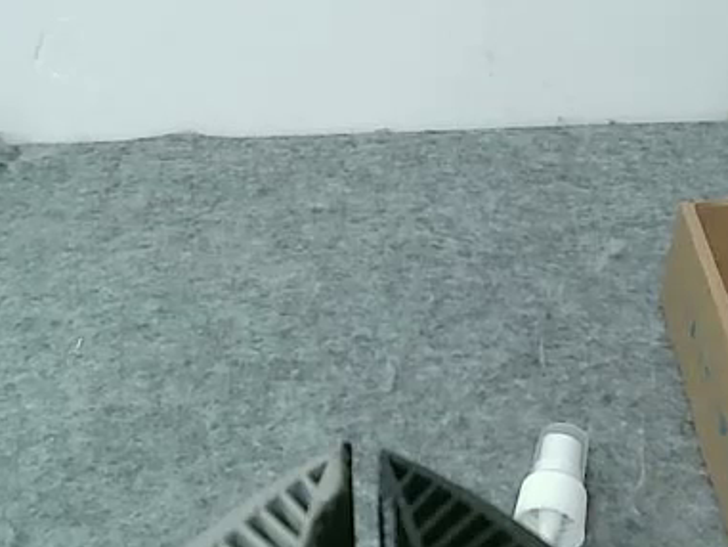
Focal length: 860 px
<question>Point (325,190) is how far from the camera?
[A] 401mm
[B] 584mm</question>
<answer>A</answer>
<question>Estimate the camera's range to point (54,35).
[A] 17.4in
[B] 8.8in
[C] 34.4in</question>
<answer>A</answer>
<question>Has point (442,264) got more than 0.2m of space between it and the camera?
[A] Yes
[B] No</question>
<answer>A</answer>
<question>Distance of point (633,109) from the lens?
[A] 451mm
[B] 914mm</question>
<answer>A</answer>
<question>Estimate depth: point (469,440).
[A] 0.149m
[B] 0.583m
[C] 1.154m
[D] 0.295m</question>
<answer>D</answer>
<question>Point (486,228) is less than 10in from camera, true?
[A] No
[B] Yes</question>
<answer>A</answer>
